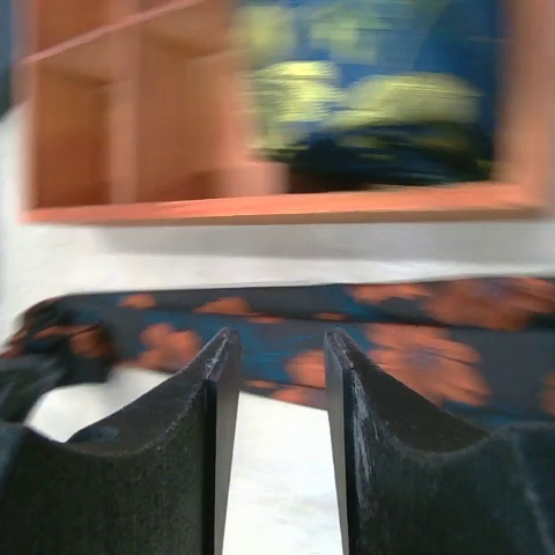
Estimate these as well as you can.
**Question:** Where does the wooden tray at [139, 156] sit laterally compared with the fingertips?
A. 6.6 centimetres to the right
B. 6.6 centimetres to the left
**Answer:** B

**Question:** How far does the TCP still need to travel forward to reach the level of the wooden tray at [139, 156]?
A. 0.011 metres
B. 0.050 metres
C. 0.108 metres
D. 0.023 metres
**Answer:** C

